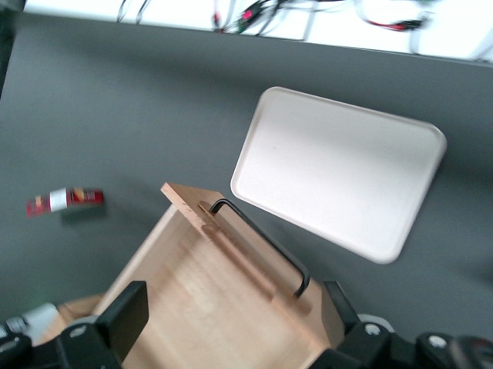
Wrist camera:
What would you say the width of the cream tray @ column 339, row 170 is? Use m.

0.271 meters.

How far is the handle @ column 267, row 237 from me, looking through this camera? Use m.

0.424 meters.

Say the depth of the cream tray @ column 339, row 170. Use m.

0.605 meters.

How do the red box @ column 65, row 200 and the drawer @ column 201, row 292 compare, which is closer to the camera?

The drawer.

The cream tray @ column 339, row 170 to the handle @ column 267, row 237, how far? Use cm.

26.2 centimeters.

